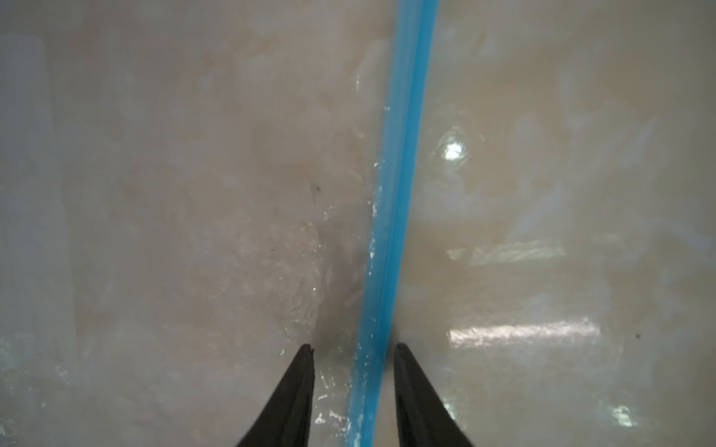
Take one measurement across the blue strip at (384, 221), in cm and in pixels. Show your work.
Real span ≈ 1.1 cm
Opposite edges: (372, 220), (405, 225)
Span in the image = √((405 − 372)² + (225 − 220)²) = 33 px
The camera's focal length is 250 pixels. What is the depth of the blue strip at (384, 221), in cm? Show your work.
Distance = focal length × real span / span in the image = 250 × 1.1 / 33 = 8.3 cm
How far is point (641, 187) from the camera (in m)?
0.075
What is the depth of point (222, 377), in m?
0.106
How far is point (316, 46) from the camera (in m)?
0.078
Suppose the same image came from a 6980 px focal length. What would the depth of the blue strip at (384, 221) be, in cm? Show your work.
Distance = focal length × real span / span in the image = 6980 × 1.1 / 33 = 232.7 cm
